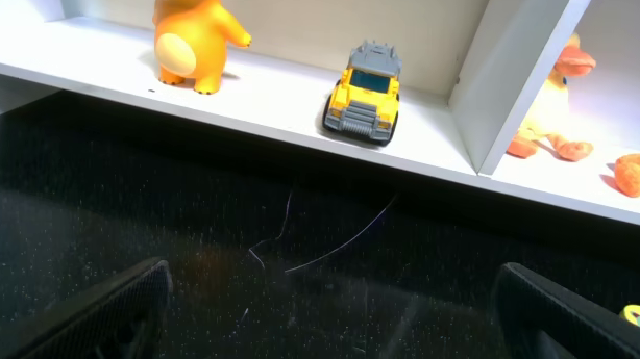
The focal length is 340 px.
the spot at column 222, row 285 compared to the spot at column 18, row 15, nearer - The spot at column 222, row 285.
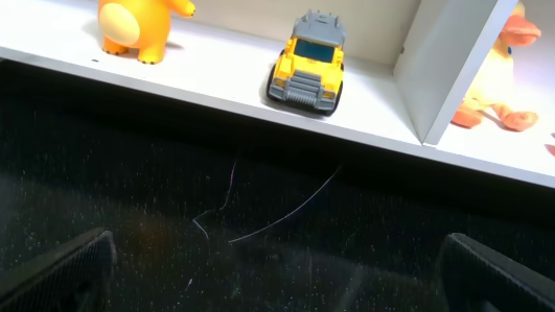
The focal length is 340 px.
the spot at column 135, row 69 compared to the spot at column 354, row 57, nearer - The spot at column 135, row 69.
